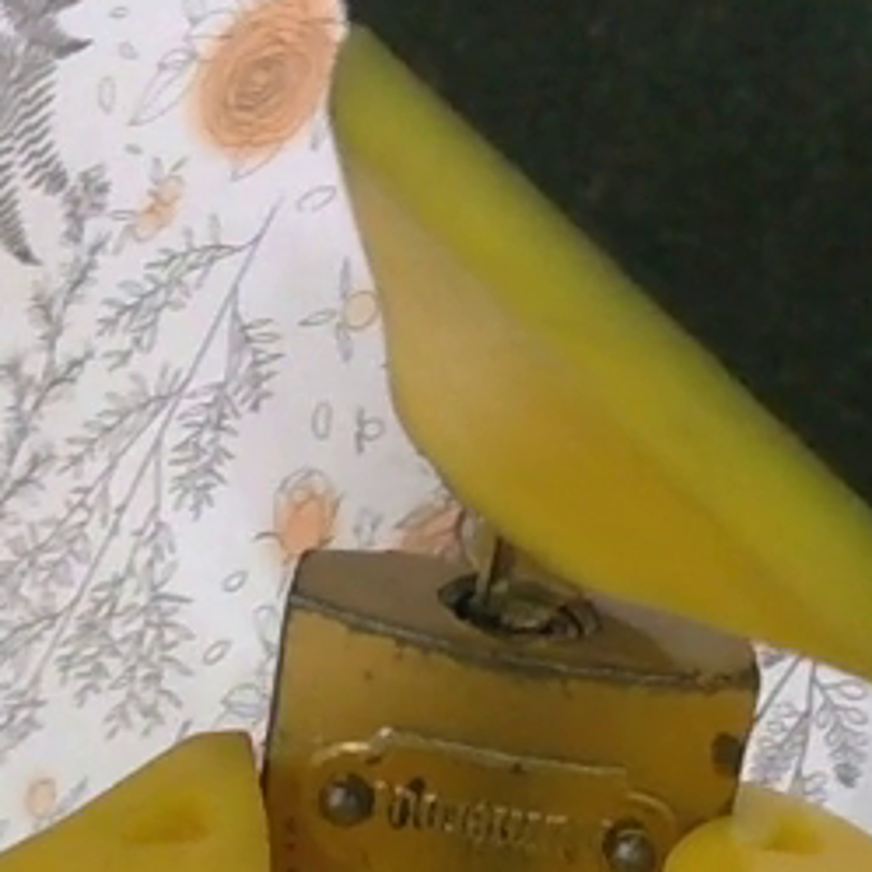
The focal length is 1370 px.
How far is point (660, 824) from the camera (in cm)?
8.2
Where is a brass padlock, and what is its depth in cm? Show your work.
Location: (481, 779)
Edges: (268, 736), (685, 830)
Apparent size = sqrt((685 - 268)**2 + (830 - 736)**2) = 427 px
Physical size ~ 2.6 cm
Depth = focal length * physical size / apparent size = 1370 * 2.6 / 427 = 8.3 cm
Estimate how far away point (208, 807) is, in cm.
8.4
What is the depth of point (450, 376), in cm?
6.5
